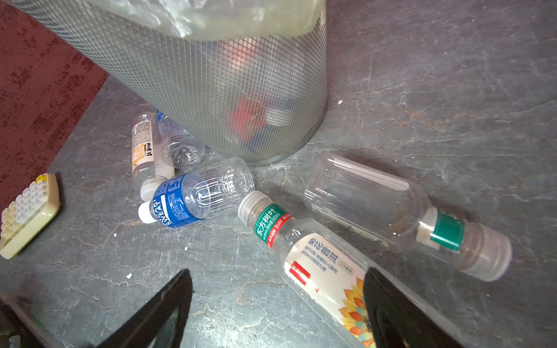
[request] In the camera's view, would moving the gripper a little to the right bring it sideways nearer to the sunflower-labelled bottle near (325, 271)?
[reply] Yes
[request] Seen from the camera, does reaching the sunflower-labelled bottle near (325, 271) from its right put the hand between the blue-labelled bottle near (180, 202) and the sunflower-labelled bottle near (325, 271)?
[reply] No
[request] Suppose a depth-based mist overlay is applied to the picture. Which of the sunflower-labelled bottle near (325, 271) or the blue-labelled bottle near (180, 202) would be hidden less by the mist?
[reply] The sunflower-labelled bottle
